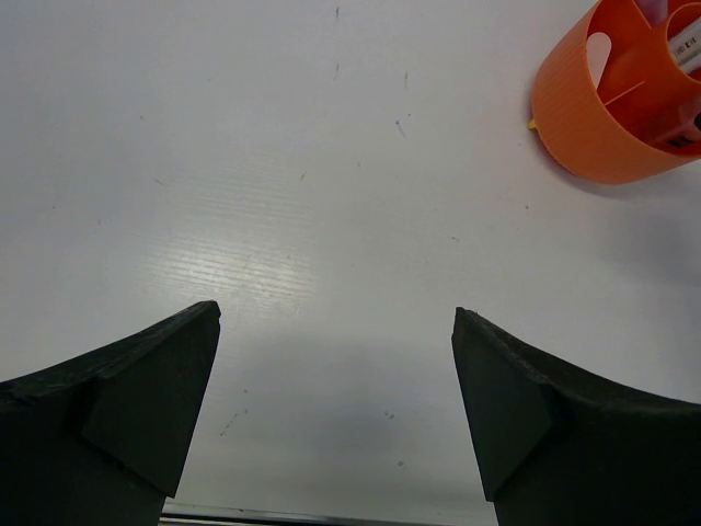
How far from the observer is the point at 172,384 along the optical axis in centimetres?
11.2

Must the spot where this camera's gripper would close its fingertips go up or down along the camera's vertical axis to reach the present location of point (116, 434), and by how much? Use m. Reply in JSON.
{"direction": "down", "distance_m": 0.017}

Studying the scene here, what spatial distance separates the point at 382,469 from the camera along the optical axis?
0.347 m

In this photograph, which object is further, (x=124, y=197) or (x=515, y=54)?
(x=515, y=54)

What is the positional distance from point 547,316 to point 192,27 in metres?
0.401

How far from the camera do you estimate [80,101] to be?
0.347 metres

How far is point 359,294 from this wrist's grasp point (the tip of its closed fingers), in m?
0.212

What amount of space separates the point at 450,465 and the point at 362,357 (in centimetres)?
11.6

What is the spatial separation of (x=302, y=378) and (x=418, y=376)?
97 mm

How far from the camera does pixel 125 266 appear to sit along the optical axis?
33.7 centimetres

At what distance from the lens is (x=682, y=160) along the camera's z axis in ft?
1.048

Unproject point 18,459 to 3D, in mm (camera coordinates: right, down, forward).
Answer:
(-48, 28, 61)

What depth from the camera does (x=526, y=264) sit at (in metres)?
0.386

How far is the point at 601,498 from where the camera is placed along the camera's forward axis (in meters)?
0.065

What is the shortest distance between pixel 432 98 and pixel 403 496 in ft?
1.134

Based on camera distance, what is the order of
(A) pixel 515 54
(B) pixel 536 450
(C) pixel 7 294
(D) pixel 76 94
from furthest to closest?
(A) pixel 515 54, (D) pixel 76 94, (C) pixel 7 294, (B) pixel 536 450

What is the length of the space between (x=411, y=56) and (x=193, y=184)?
0.228m

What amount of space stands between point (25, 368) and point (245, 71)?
11.55 inches

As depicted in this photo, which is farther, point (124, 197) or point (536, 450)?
point (124, 197)

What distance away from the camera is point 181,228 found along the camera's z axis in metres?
0.347

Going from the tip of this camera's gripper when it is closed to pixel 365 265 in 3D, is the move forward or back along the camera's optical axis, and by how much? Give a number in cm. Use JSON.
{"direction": "forward", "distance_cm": 21.5}

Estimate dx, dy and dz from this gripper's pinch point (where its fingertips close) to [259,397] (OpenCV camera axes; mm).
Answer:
(-66, 86, 190)

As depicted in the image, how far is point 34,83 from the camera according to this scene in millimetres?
344

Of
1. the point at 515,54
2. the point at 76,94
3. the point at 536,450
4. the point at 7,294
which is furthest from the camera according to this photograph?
the point at 515,54

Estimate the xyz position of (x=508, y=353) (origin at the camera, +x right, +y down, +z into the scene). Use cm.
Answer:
(3.6, 2.0, 9.9)

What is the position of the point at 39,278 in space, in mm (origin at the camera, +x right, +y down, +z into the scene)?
(-239, 9, 327)

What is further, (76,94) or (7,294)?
(76,94)
